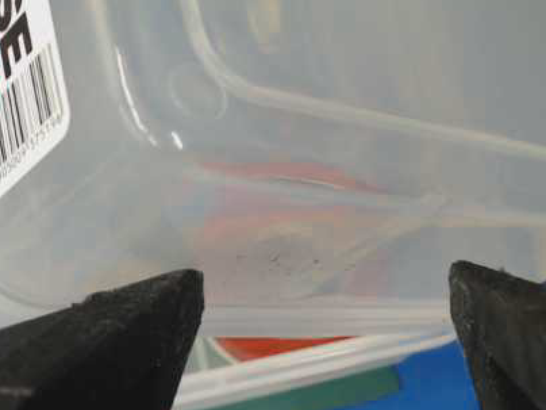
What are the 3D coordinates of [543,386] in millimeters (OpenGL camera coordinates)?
(33, -22, -105)

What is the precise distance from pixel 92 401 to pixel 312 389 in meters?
0.24

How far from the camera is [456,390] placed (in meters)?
0.34

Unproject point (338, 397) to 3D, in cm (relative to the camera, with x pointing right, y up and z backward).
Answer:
(2.5, -7.4, -33.5)

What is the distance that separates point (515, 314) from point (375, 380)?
228 mm

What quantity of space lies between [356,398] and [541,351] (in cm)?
23.6

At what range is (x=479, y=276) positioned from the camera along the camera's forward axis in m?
0.14

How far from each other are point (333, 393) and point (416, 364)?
0.04 metres

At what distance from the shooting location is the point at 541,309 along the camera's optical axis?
0.374 ft

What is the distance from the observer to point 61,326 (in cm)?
11.2

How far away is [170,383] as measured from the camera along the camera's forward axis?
0.450 ft

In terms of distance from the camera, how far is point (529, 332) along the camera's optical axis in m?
0.11

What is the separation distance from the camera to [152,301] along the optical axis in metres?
0.13

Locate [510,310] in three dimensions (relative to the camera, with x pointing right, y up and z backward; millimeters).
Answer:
(32, -14, -118)

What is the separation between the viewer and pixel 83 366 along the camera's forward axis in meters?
0.10

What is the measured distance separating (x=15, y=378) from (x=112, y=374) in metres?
0.02

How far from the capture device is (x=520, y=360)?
113mm
